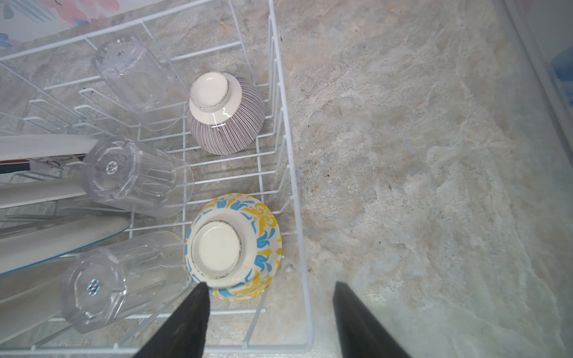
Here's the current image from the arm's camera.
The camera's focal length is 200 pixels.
Operator: Which lies at the greater depth: pixel [258, 61] or pixel [382, 211]?
Robot: pixel [258, 61]
Operator: Is the purple-striped bowl at [226, 114] or pixel [252, 257] the nearer one?
Robot: pixel [252, 257]
Operator: Estimate depth: the upturned yellow-blue bowl at [232, 245]. A rough figure will do. Say it as you would aloud.
Robot: one hundred ninety-four millimetres
Operator: Out of pixel [414, 30] and pixel [111, 165], which one is the farther away?
Robot: pixel [414, 30]
Operator: Which is closer to the camera if you compare pixel [142, 128] and pixel [415, 218]?
Robot: pixel [415, 218]
Operator: How far are the upturned yellow-blue bowl at [232, 245] and the purple-striped bowl at [226, 114] from each other? A rough figure will do. Say it as you would aloud.
Robot: one hundred thirty-nine millimetres
